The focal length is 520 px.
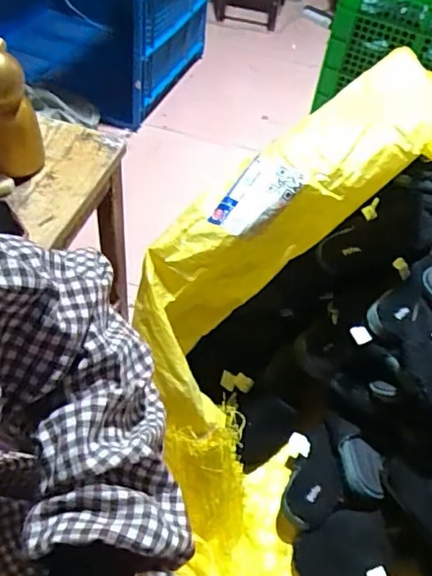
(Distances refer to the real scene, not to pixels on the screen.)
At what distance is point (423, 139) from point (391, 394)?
400 millimetres

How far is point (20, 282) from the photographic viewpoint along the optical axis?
0.952ft

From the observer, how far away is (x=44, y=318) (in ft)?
1.033

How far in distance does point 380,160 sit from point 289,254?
0.186m

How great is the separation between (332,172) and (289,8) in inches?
74.18

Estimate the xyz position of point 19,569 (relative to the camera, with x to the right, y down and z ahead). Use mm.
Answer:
(-162, 231, 435)

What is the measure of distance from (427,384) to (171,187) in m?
1.070

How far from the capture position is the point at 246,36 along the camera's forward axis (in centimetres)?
210.8

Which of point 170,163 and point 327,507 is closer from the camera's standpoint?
point 327,507

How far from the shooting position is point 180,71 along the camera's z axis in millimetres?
1699

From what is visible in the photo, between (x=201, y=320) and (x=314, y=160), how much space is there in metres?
0.289

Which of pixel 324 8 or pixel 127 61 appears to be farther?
pixel 324 8

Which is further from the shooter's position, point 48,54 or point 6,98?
point 48,54

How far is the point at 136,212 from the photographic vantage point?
5.551 feet

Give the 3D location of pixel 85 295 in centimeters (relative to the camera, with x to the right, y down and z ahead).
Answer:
(-8.7, 0.5, 34.7)

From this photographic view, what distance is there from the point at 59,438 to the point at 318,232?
52.6 centimetres

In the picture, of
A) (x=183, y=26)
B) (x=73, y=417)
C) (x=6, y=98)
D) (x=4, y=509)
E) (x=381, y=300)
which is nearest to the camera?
(x=73, y=417)

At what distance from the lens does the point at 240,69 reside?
1.808 metres

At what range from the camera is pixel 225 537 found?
0.763 meters

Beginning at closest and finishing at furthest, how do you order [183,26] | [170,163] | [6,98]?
1. [6,98]
2. [170,163]
3. [183,26]

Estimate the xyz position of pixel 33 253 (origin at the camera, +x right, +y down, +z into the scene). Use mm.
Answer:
(-114, -22, 324)

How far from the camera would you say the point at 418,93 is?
801 mm

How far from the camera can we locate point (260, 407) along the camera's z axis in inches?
35.97
